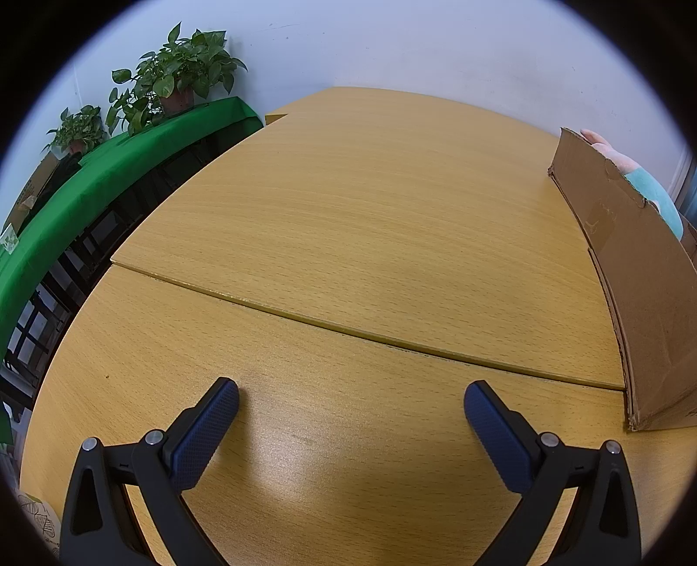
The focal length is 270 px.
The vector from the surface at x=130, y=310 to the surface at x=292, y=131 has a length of 12.1 inches.
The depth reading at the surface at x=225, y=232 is 7.0 inches.
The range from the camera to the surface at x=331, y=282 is 5.9 inches.
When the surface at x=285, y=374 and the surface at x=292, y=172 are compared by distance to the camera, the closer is the surface at x=285, y=374.
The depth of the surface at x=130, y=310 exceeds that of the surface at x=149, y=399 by 1.3 inches.
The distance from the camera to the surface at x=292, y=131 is 12.3 inches.
